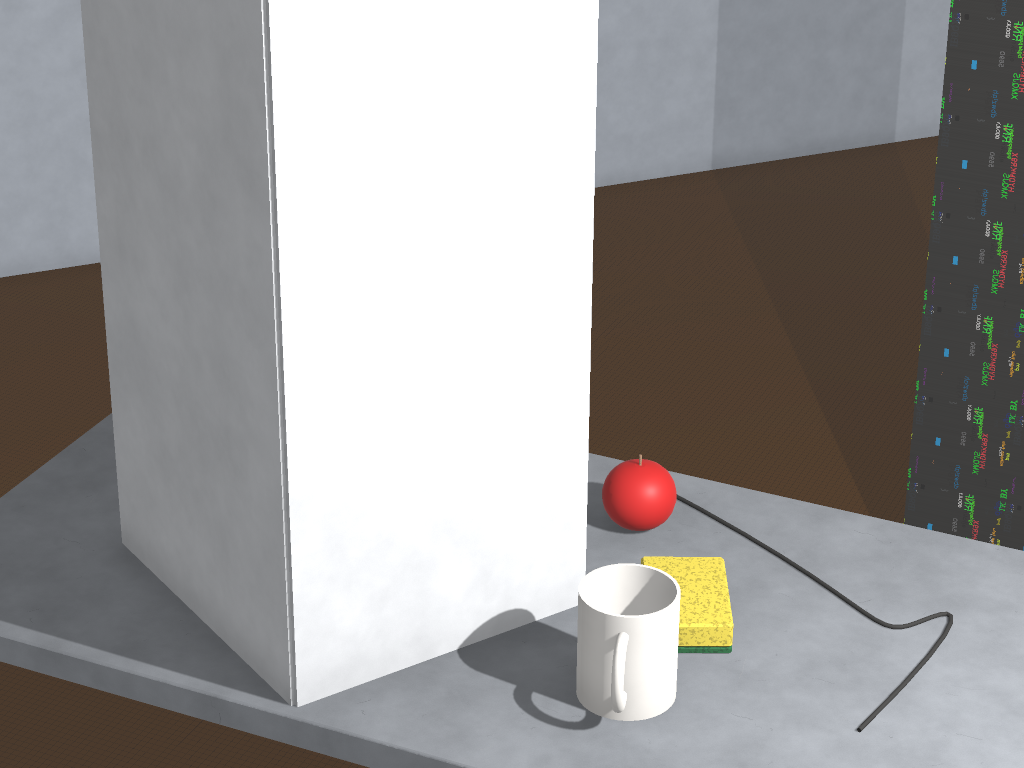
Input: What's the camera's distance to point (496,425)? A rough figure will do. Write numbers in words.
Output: Two hundred four centimetres.
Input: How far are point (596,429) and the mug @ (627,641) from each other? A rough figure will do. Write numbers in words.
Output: Two hundred twenty-eight centimetres.
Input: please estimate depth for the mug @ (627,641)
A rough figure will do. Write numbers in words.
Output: One hundred ninety-eight centimetres.
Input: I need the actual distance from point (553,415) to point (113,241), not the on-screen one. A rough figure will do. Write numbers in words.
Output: Forty centimetres.
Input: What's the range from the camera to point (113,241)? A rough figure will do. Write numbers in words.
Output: Two hundred eleven centimetres.
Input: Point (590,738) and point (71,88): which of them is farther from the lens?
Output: Point (71,88).
